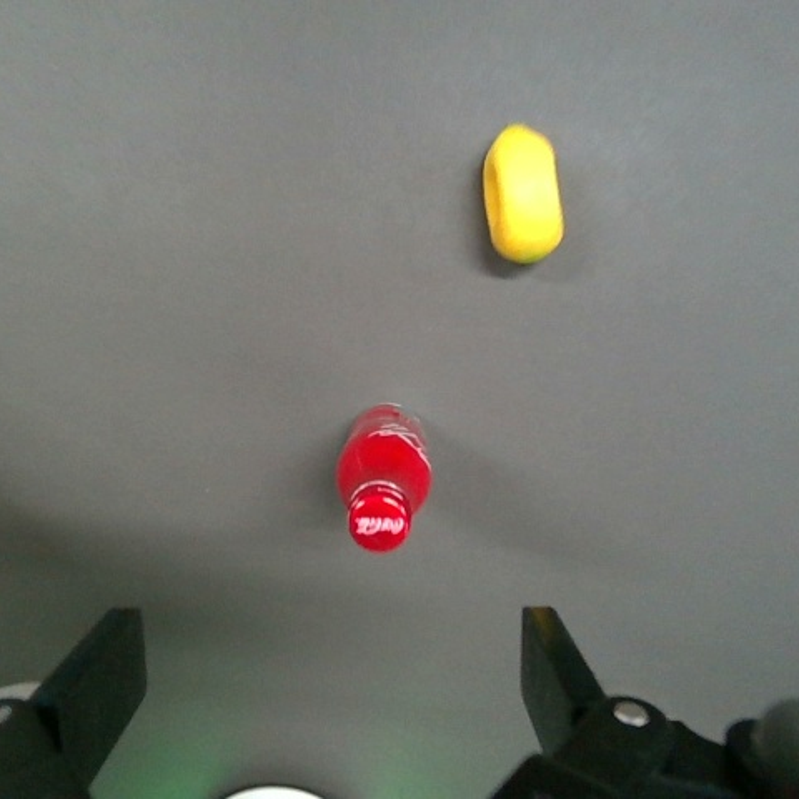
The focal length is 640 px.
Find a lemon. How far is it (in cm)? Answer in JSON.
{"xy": [525, 195], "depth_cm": 39.6}
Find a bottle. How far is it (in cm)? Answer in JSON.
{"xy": [382, 473], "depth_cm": 30.0}
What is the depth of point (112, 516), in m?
0.47
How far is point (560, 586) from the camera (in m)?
0.47
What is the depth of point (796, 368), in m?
0.45
